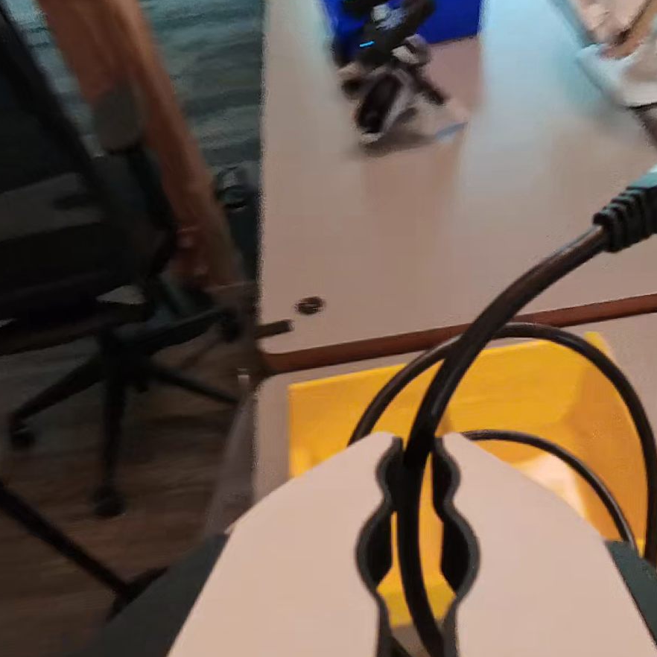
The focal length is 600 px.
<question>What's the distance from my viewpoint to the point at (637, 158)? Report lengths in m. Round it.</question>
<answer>0.89 metres.</answer>
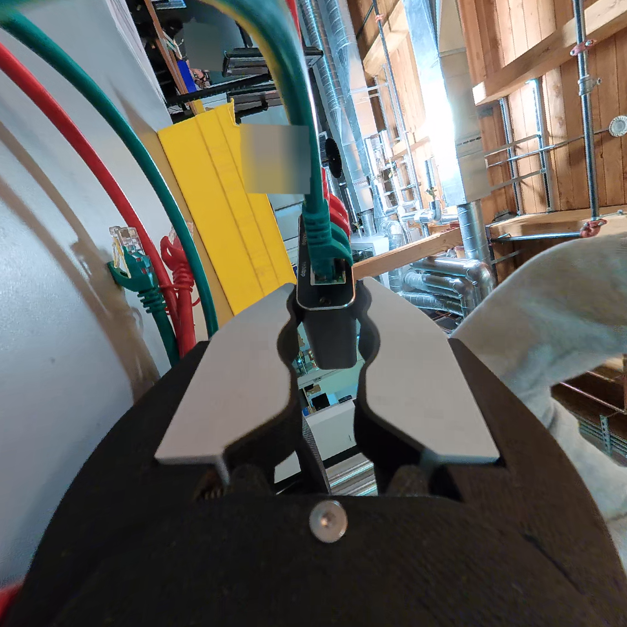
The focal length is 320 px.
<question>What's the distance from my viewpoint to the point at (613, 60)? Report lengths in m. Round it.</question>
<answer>1.96 metres.</answer>
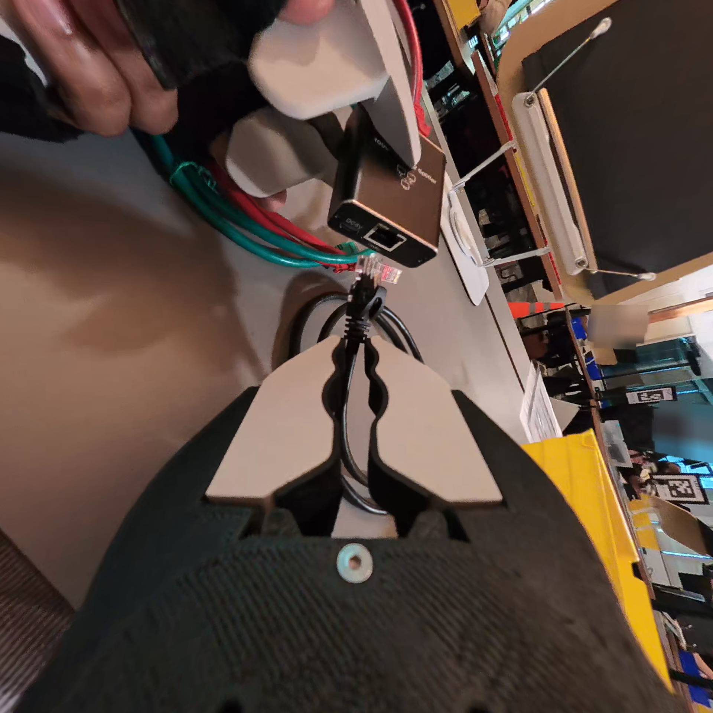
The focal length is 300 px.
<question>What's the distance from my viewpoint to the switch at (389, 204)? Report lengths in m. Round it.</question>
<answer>0.13 metres.</answer>
